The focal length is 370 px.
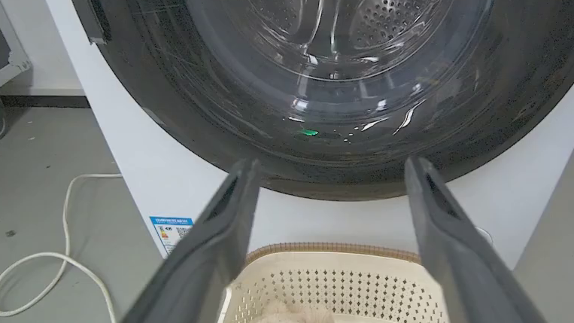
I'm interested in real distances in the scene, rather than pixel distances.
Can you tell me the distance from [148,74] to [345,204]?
29.7 cm

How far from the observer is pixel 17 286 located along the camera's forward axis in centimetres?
71.4

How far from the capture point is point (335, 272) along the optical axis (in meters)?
0.53

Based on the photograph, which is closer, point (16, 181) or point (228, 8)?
point (228, 8)

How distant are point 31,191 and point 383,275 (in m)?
0.84

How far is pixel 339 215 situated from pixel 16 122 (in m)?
1.11

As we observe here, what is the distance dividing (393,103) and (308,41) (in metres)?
0.12

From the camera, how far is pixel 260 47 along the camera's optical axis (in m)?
0.43

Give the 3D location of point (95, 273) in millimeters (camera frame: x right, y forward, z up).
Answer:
(-341, 710, -201)

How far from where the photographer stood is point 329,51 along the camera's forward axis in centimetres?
42.1

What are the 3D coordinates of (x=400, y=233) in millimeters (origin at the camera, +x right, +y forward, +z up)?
(170, 544, -111)

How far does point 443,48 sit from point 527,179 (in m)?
0.22

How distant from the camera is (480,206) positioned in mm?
484

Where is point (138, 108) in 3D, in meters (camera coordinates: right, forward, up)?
(-0.180, 0.471, 0.065)

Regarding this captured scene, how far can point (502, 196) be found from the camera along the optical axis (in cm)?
46.7

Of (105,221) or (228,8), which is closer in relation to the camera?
(228,8)

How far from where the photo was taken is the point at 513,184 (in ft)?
1.48

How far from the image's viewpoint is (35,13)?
103.1 cm

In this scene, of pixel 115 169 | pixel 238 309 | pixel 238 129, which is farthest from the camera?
pixel 115 169

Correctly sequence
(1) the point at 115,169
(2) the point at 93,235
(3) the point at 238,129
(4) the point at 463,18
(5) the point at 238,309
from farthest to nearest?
(1) the point at 115,169 → (2) the point at 93,235 → (5) the point at 238,309 → (3) the point at 238,129 → (4) the point at 463,18

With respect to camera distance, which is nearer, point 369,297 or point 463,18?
point 463,18

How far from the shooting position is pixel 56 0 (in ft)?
1.31

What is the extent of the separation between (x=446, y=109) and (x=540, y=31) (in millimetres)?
112
